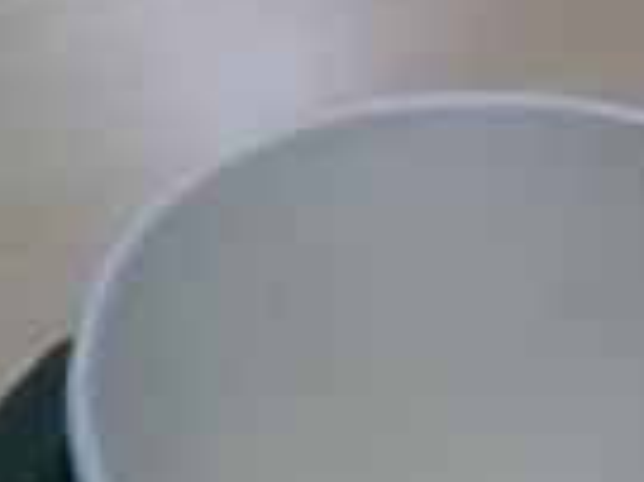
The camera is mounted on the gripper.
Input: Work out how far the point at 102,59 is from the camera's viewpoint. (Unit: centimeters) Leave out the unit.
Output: 25.5
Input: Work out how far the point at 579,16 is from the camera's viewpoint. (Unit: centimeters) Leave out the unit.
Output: 26.6
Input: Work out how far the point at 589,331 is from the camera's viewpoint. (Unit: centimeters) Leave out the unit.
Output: 10.0
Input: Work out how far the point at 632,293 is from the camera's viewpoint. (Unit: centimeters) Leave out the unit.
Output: 9.7
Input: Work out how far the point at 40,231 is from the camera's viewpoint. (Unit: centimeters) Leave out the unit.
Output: 21.1
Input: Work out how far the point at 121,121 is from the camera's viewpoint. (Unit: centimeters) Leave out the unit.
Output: 23.7
